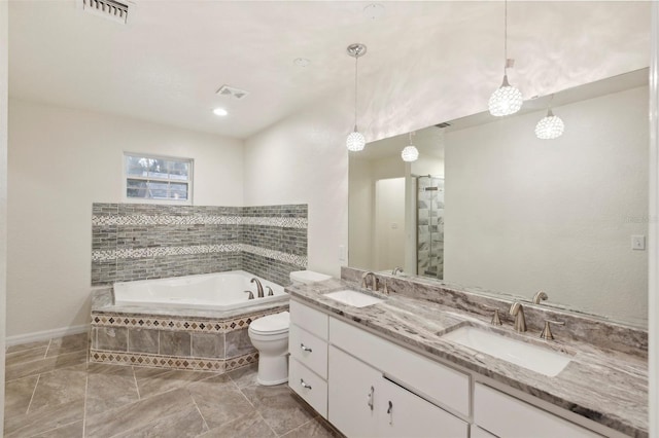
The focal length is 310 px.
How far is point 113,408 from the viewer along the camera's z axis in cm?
216

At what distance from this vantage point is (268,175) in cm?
402

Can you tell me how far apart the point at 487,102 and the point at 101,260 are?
4184 mm

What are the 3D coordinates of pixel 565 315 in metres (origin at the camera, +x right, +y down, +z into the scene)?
(1.09, 0.44, 1.41)

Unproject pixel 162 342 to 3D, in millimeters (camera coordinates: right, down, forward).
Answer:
(-1498, 1111, 2746)

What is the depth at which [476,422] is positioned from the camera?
45.8 inches

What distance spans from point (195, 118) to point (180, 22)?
1.94m

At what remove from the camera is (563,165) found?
147 centimetres

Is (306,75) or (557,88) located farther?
(306,75)

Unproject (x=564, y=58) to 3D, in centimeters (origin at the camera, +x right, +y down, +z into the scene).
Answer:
(114, -78, 148)

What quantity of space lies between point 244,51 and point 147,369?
2.77m

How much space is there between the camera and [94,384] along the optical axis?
8.06 feet

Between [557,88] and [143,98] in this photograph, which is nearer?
[557,88]

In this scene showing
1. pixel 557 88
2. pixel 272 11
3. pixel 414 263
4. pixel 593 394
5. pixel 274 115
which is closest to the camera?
pixel 593 394

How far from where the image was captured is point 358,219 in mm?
2662

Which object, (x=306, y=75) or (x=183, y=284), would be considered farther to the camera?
(x=183, y=284)

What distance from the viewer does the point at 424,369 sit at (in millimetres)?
1333

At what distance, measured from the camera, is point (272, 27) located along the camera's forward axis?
1.93m

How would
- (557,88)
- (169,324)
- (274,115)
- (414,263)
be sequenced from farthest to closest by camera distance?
(274,115) > (169,324) > (414,263) > (557,88)

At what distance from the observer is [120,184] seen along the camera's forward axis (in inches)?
147

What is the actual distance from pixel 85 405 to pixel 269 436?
138 centimetres

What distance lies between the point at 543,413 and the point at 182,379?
2.57 m

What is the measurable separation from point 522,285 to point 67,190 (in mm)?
4381
